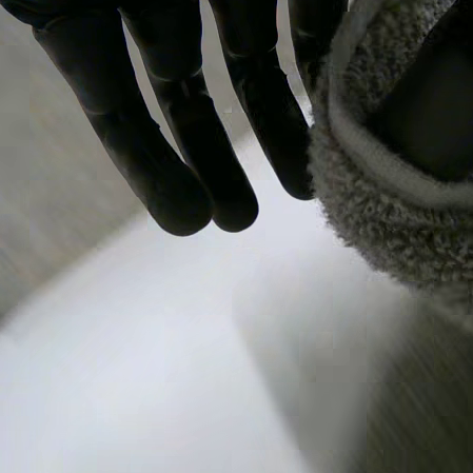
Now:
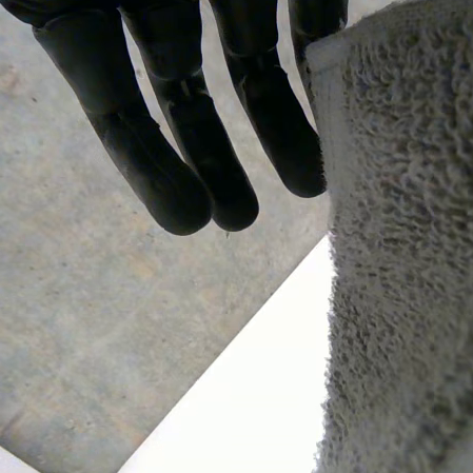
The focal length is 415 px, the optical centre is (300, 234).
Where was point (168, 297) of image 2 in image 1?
[78, 176]
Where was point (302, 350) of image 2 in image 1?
[175, 248]
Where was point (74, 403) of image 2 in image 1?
out of view
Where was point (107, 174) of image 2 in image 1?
[29, 52]
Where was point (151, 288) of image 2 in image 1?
[63, 165]
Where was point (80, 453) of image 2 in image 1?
out of view
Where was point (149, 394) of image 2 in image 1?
[52, 252]
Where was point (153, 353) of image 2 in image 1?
[59, 220]
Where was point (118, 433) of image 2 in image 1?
[22, 277]
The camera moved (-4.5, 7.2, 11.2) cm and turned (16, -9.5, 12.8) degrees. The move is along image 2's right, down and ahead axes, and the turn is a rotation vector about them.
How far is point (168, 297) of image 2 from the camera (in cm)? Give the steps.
Same point in image 1: (78, 176)
Lens distortion: small
Corrected for the turn = (78, 176) rotated by (-16, 9.5, -12.8) degrees = (163, 333)
Disparity in y = 333 − 297 = 36 px
Pixels from centre = 333 − 234 = 99 px
Depth = (focal length × move down − pixels from centre × move ahead) / disparity = (415 × 7.2 − 99 × 11.2) / 36 = (2988 − 1108.8) / 36 = 1879.2 / 36 = 52.2 cm
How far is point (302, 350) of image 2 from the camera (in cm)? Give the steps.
Same point in image 1: (175, 248)
Lens distortion: small
Corrected for the turn = (175, 248) rotated by (-16, 9.5, -12.8) degrees = (261, 386)
Disparity in x = 261 − 302 = -41 px
Pixels from centre = 261 − 300 = -39 px
Depth = (focal length × move right − pixels from centre × move ahead) / disparity = (415 × (-4.5) − (-39) × 11.2) / (-41) = (-1867.5 − (-436.8)) / (-41) = -1430.7 / (-41) = 34.9 cm
